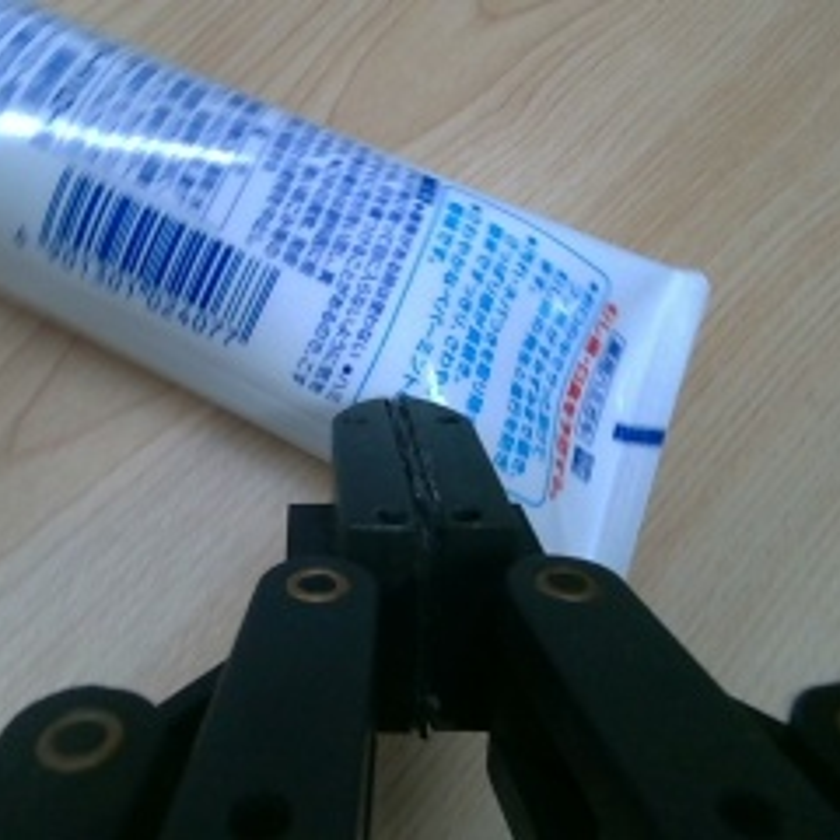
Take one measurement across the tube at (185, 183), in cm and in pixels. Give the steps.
Physical span ≈ 4.2 cm
Opposite edges: (118, 352), (224, 89)
Span in the image = √((224 − 118)² + (352 − 89)²) = 284 px
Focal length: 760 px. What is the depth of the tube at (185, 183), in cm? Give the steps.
Distance from the camera = focal length × physical span ÷ span in the image = 760 × 4.2 ÷ 284 = 11.2 cm
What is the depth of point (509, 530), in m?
0.075
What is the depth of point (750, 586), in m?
0.121
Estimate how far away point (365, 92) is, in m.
0.148
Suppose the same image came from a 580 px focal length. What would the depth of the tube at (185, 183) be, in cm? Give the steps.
Distance from the camera = focal length × physical span ÷ span in the image = 580 × 4.2 ÷ 284 = 8.6 cm
